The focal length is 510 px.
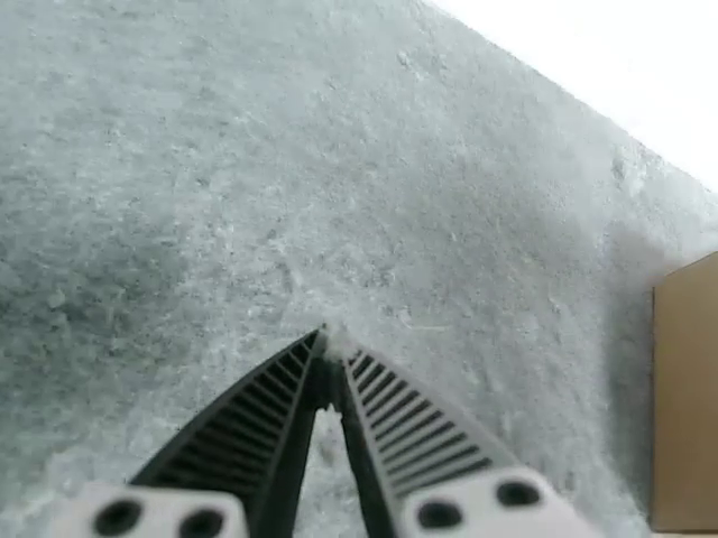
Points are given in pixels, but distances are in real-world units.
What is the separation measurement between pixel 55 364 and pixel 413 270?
5.88 inches

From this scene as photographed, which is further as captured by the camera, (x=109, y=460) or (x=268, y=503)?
(x=109, y=460)

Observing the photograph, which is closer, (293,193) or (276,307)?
(276,307)

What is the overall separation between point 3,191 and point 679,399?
31.3 cm

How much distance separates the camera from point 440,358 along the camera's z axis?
0.226 m

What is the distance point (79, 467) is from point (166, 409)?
29mm

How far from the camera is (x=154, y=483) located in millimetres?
79

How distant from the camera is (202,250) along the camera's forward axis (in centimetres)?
20.1

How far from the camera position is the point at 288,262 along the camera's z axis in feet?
0.705

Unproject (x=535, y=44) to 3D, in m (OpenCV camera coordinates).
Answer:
(0.123, -0.156, 0.355)

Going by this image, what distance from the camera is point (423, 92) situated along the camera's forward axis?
30.5 centimetres

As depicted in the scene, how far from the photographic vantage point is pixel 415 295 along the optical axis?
23.5cm

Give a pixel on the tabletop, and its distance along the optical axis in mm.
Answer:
(168, 168), 211 mm

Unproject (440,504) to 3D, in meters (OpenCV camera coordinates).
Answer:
(0.012, 0.035, 0.074)

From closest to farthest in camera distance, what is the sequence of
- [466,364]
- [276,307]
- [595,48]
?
[276,307], [466,364], [595,48]

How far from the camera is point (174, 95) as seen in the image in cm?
22.9

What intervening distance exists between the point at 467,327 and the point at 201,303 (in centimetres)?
12.2

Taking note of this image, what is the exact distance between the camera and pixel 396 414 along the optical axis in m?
0.101
